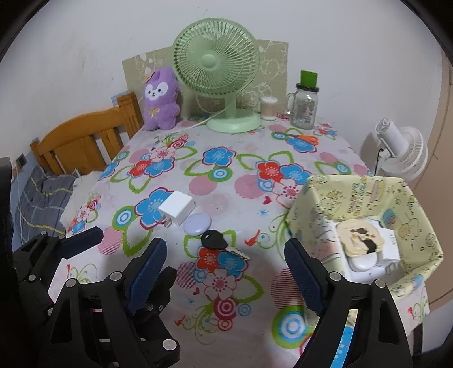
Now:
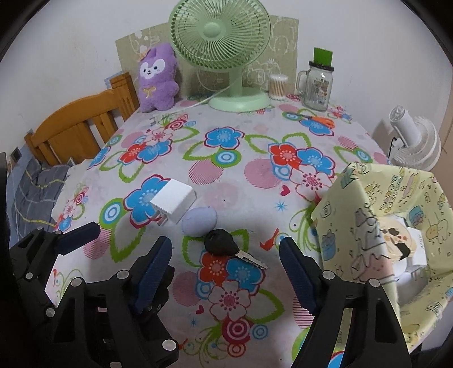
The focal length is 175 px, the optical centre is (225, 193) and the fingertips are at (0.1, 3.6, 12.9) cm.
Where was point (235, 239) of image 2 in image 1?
[224, 237]
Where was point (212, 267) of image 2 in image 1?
[206, 258]
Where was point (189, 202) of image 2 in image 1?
[190, 209]
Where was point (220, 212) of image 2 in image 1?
[214, 217]
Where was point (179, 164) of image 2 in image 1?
[181, 179]
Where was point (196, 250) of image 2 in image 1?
[195, 245]
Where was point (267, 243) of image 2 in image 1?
[251, 240]
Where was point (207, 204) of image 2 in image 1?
[204, 211]
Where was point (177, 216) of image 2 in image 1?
[180, 219]
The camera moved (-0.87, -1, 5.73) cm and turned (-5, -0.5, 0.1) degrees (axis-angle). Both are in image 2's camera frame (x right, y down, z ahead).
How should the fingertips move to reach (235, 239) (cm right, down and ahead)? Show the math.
Same point in image 1: (224, 237)
Lens distortion: small
Without the rotation = (224, 237) rotated by (5, 0.5, -0.1) degrees = (226, 221)
Disparity in y = 221 - 239 = -18 px
Pixels from centre = 221 - 193 = 28 px
Depth = (focal length * move down - pixels from centre * move ahead) / disparity = (175 * (-1) - 28 * 5.73) / (-18) = (-175 - 160.44) / (-18) = -335.44 / (-18) = 18.6 cm
Right of the camera = (x - centre x) * depth / focal length = (235 - 225) * 18.6 / 175 = 1.1 cm
Down from the camera = (y - centre y) * depth / focal length = (239 - 193) * 18.6 / 175 = 4.9 cm
From the fingertips = (right, down, depth) - fingertips = (1.1, 4.9, 18.6) - (0.1, 3.6, 12.9) = (1.0, 1.3, 5.7) cm
Between the fingers? no
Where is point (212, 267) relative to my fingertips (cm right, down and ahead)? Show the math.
Same point in image 1: (206, 258)
Lens distortion: small
Without the rotation = (206, 258) rotated by (5, 0.5, -0.1) degrees = (208, 241)
Disparity in y = 241 - 267 = -26 px
Pixels from centre = 241 - 193 = 48 px
Depth = (focal length * move down - pixels from centre * move ahead) / disparity = (175 * (-1) - 48 * 5.73) / (-26) = (-175 - 275.04) / (-26) = -450.04 / (-26) = 17.3 cm
Right of the camera: about -1.4 cm
Down from the camera: about 7.8 cm
From the fingertips = (right, down, depth) - fingertips = (-1.4, 7.8, 17.3) - (0.1, 3.6, 12.9) = (-1.5, 4.2, 4.4) cm
Between the fingers? no
